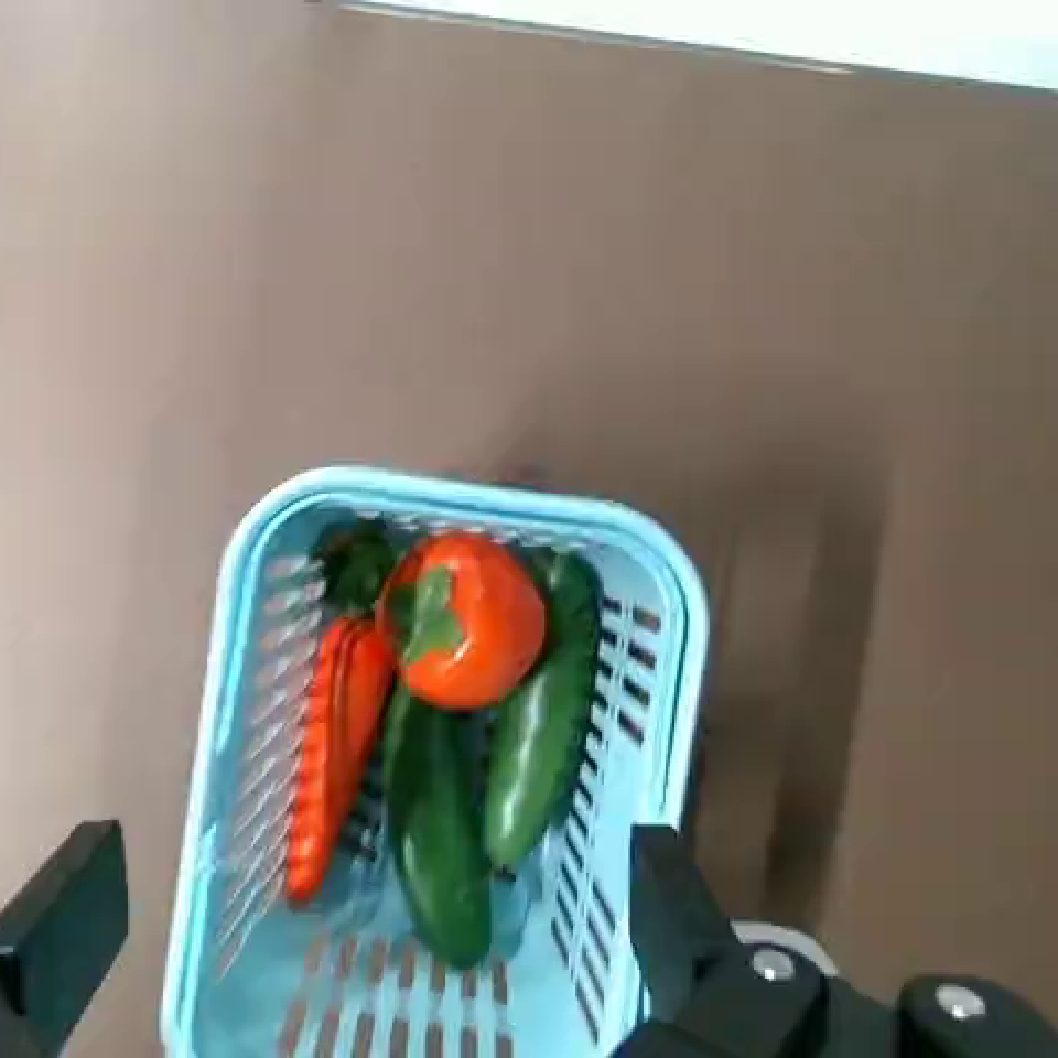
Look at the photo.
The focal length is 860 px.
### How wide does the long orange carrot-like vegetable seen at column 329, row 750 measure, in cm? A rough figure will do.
Around 4 cm, I'd say.

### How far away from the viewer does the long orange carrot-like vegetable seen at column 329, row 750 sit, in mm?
It's roughly 466 mm from the lens.

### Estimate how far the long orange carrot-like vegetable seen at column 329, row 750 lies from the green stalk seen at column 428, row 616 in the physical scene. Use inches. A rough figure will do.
About 4 in, straight-line.

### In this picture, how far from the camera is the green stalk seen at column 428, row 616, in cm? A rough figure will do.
Estimated at 42 cm.

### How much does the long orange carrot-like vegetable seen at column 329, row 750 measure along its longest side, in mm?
I'd put the long orange carrot-like vegetable seen at column 329, row 750 at 168 mm.

